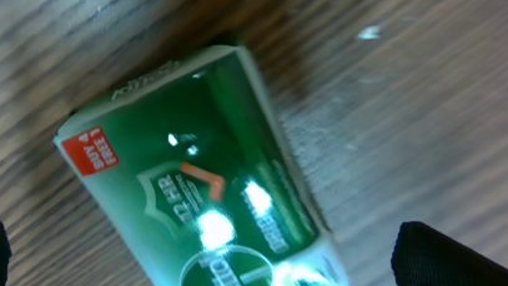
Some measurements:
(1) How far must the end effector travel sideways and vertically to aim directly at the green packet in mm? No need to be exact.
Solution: 5mm left, then 19mm up
